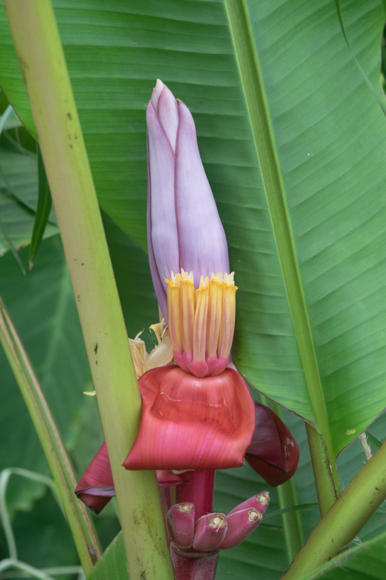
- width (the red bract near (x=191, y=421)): 5cm
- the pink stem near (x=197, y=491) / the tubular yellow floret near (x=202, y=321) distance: 8cm
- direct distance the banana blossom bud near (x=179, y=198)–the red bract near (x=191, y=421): 9cm
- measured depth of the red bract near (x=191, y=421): 27cm
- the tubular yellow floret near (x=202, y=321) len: 4cm
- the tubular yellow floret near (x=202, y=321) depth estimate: 30cm
